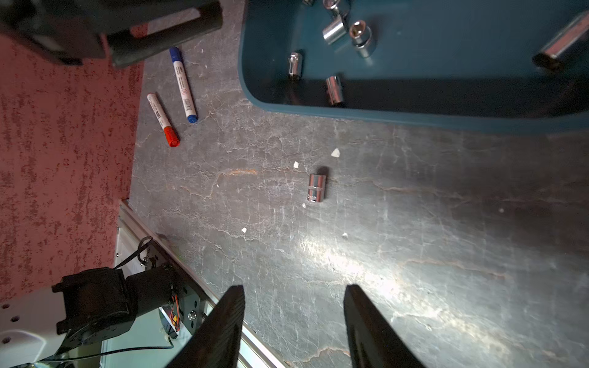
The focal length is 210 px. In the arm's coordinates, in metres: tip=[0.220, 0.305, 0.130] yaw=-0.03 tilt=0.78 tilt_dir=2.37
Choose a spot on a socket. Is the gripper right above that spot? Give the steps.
Socket: pixel (316, 187)
Going straight down, the gripper lands at: (367, 244)
Gap right in the picture ≈ -0.043 m
Gap up in the picture ≈ 0.049 m
Picture right, in the arm's axes = (cos(yaw), sin(yaw)) = (cos(-0.03), sin(-0.03)) = (1.000, -0.030)
Picture up, in the arm's axes = (-sin(yaw), cos(yaw)) = (0.030, 1.000)
Move = gap right × picture right + gap up × picture up = -0.043 × (1.000, -0.030) + 0.049 × (0.030, 1.000) = (-0.042, 0.050) m
Target = tip + move = (0.220, 0.305) + (-0.042, 0.050) = (0.178, 0.355) m
Distance to move = √((-0.042)² + 0.050²) = 0.065 m
Lined up (within 0.02 m)? 0.065 ≥ 0.02, so no
